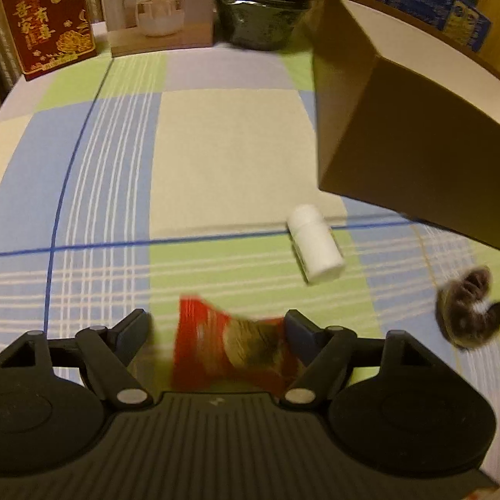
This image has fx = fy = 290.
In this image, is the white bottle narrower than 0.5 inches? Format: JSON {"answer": false}
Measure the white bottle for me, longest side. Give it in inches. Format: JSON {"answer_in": 2.0}
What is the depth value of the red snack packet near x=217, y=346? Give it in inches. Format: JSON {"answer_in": 5.8}
